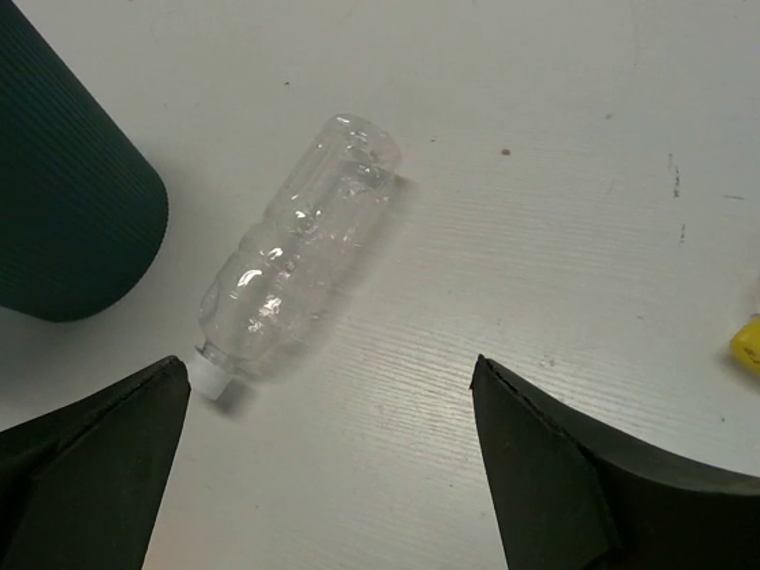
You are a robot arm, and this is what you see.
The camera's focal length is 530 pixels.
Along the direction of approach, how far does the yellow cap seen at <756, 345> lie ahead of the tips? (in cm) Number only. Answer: 7.4
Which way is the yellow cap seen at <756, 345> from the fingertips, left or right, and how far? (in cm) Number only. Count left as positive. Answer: -21.0
